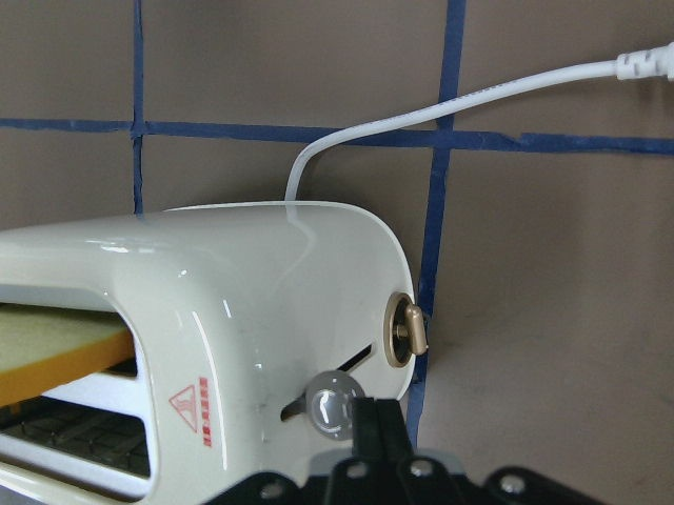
how far away is pixel x=263, y=323 from the camera in this shot
(Unit: millimeters) A rough figure will do.
Its depth is about 168 mm.
How far away from the viewer does pixel x=56, y=319 sit in millimeters? A rough figure will do.
Pixel x=56, y=319 sits about 215 mm away.
Point to a knob, then give the depth in millimeters.
x=335, y=405, 164 mm
